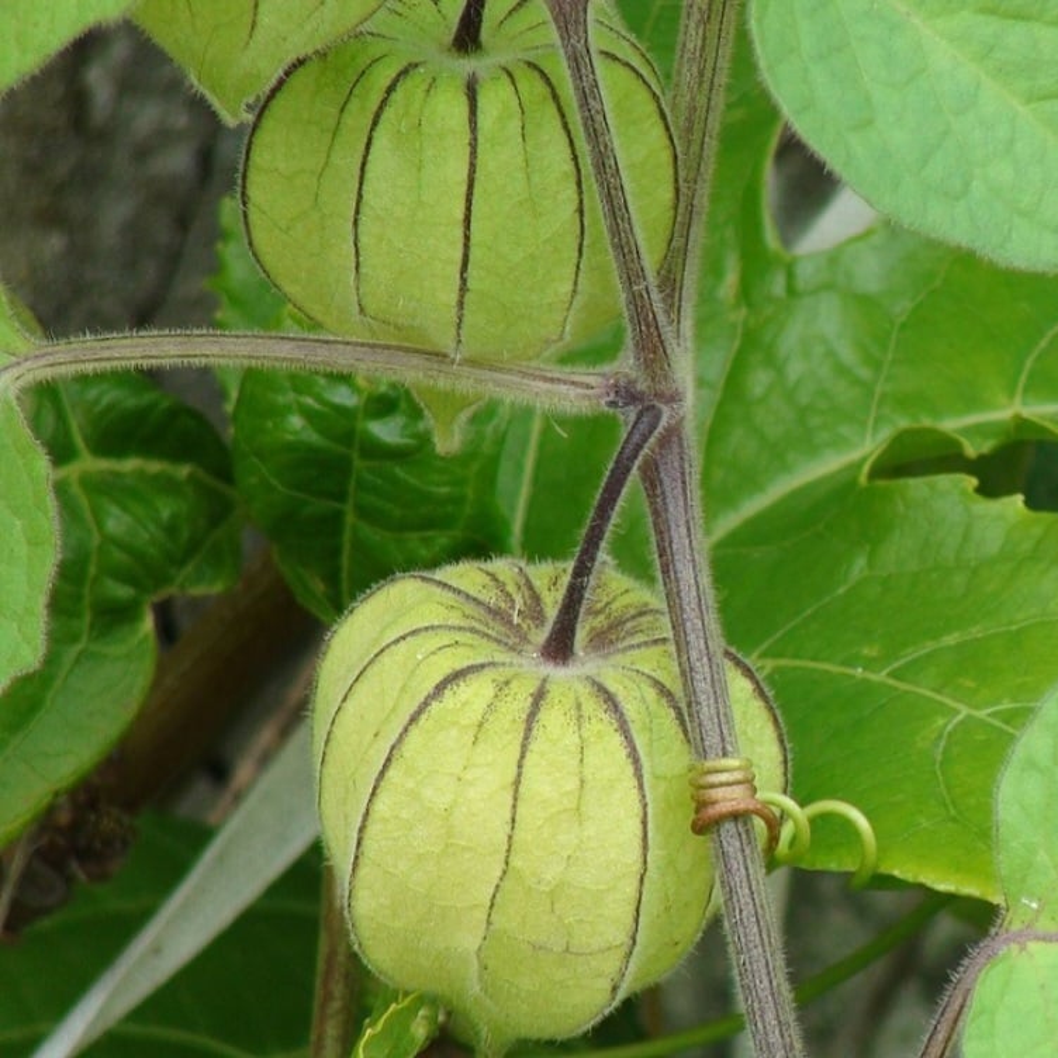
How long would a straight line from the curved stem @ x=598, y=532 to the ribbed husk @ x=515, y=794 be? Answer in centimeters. 2.0 centimeters
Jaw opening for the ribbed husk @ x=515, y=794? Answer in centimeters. 3.4 centimeters
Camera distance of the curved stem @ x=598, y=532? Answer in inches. 8.1 inches
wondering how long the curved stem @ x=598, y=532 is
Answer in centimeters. 2.0 centimeters
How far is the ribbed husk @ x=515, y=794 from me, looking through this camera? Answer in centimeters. 20.1 centimeters
